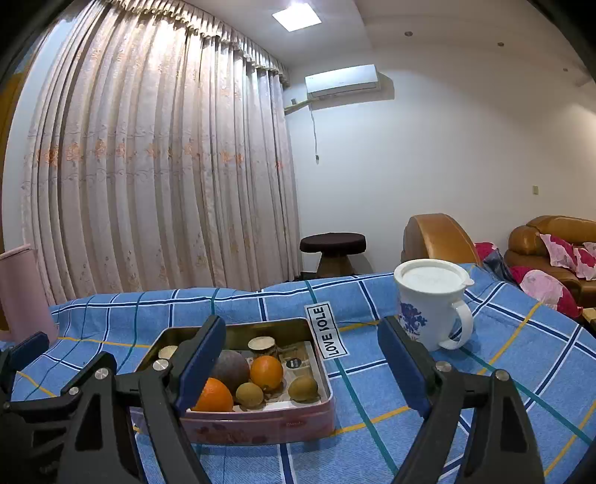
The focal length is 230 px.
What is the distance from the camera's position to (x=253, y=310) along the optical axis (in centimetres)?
32.3

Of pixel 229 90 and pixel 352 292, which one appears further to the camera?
pixel 229 90

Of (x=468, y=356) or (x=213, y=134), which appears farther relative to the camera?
(x=213, y=134)

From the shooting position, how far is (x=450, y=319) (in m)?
0.219

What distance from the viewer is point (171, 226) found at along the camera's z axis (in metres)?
1.192

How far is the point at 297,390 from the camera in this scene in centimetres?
19.3

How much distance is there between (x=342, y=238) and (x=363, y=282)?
5.746ft

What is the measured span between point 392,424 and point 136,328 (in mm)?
392

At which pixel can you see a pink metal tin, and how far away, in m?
(261, 424), 0.140 m

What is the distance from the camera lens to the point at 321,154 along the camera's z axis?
2349 mm

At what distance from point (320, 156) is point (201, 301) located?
237.8 centimetres

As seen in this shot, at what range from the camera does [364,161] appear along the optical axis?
2.200 meters

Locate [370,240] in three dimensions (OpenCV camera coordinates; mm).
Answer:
(759, -170, 2401)

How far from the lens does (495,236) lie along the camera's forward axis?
182.1cm

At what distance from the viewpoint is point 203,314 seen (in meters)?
0.318

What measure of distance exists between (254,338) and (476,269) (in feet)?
1.272

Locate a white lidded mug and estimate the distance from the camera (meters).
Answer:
[432, 303], 0.215 meters

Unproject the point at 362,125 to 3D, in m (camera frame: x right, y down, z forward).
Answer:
(0.660, -1.401, 2.095)

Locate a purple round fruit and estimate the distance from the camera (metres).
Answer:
[231, 367], 0.206 metres
